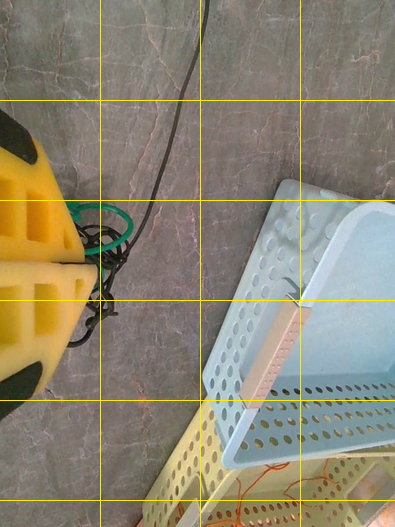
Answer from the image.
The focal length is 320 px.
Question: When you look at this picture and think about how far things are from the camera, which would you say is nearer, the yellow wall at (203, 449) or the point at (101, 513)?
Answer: I'd say the yellow wall at (203, 449).

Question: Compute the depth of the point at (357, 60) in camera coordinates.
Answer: I'd say 8.2 inches.

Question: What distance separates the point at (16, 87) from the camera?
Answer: Looks like 6.3 inches.

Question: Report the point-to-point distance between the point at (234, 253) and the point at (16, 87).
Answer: approx 6.7 inches

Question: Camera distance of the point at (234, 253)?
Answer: The point at (234, 253) sits about 9.9 inches away.

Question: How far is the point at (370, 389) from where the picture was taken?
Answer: Close to 14.5 inches.

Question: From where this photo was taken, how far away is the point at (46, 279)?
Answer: Its depth is about 2.4 inches.

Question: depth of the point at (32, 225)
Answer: I'd estimate 2.7 inches.

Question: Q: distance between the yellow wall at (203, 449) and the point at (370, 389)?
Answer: roughly 8.3 inches

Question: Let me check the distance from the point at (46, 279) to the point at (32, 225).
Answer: Looks like 0.6 inches.

